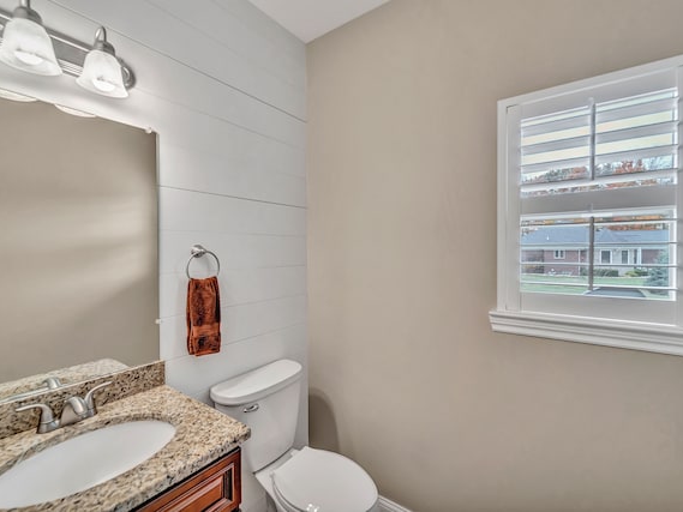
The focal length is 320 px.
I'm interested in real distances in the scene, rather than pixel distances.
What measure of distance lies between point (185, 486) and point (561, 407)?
1266 mm

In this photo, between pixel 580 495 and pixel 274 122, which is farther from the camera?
pixel 274 122

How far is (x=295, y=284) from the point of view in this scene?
1.84 meters

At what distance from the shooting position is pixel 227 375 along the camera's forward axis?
1.47m

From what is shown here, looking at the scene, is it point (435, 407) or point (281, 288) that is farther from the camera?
point (281, 288)

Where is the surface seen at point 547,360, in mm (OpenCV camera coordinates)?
(781, 395, 1209)

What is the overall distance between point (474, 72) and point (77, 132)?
149 cm

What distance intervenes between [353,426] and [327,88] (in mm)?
1868

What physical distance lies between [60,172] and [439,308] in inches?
58.4

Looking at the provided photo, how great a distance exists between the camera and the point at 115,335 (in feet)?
3.75

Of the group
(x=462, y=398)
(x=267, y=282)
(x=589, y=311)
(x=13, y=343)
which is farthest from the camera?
(x=267, y=282)

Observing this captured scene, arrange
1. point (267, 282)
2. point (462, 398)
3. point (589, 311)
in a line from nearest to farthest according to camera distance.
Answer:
1. point (589, 311)
2. point (462, 398)
3. point (267, 282)

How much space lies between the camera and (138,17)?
1.17 meters

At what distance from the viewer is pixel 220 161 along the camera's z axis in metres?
1.44

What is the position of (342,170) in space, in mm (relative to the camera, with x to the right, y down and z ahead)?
(7, -461, 1735)

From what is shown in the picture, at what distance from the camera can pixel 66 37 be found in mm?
1008

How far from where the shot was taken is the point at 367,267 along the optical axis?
1655 mm

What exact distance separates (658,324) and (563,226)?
412mm

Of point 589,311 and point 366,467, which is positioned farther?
point 366,467

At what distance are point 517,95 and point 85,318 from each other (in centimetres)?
175

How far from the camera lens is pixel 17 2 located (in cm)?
94

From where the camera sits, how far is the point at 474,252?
135cm

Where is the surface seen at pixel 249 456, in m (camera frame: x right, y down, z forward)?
(-0.40, 0.86, 1.38)
